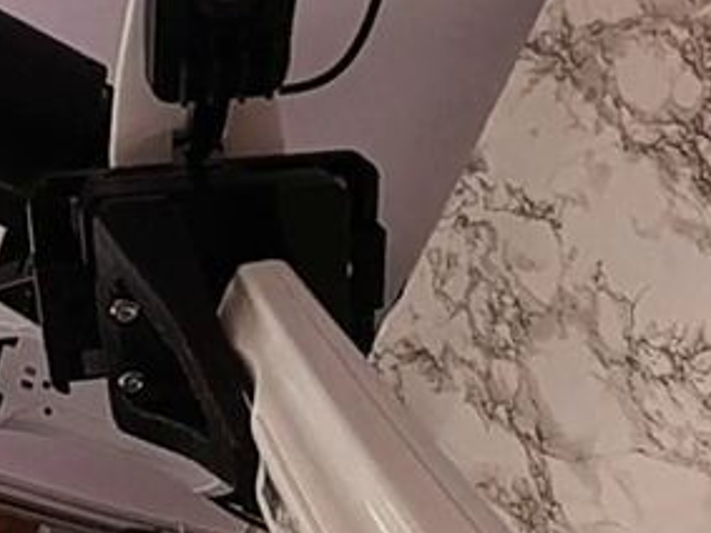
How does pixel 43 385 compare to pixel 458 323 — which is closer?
pixel 43 385

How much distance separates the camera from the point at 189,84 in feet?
0.689

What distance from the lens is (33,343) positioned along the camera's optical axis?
566 mm

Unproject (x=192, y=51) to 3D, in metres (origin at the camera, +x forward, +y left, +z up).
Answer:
(0.204, 0.040, 0.051)

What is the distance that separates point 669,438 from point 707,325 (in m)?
0.068

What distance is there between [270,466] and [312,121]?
0.680 metres

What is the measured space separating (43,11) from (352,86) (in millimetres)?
297

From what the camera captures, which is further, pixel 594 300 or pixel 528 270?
pixel 528 270

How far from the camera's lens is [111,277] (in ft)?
0.688

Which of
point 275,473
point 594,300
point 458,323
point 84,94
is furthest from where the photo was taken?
point 458,323

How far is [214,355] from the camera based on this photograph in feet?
0.596

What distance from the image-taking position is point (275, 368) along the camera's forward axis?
0.550 ft

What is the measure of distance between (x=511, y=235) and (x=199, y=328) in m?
0.524

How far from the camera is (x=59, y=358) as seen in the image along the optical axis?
9.54 inches

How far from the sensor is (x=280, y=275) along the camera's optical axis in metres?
0.196

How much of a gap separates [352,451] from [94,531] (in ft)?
2.834

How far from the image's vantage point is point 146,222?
207mm

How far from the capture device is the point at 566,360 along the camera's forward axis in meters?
0.574

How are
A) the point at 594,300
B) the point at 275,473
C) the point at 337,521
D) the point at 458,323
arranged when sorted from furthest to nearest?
the point at 458,323
the point at 594,300
the point at 275,473
the point at 337,521

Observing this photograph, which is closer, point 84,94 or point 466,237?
point 84,94

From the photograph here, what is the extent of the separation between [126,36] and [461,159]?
668 mm

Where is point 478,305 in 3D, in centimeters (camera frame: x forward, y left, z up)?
(69.9, -9.9, -3.2)

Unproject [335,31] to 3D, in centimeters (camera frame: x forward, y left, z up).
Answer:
(78.4, 2.0, 21.7)
